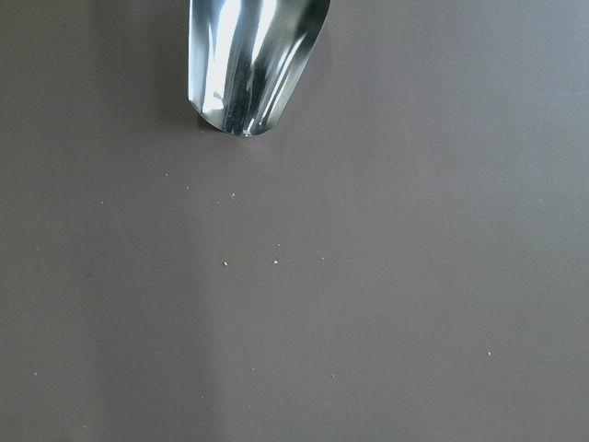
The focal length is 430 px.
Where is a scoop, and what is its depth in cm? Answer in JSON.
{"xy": [249, 55], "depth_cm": 30.7}
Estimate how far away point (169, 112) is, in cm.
32.8
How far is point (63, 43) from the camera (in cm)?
32.3
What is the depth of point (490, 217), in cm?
34.3
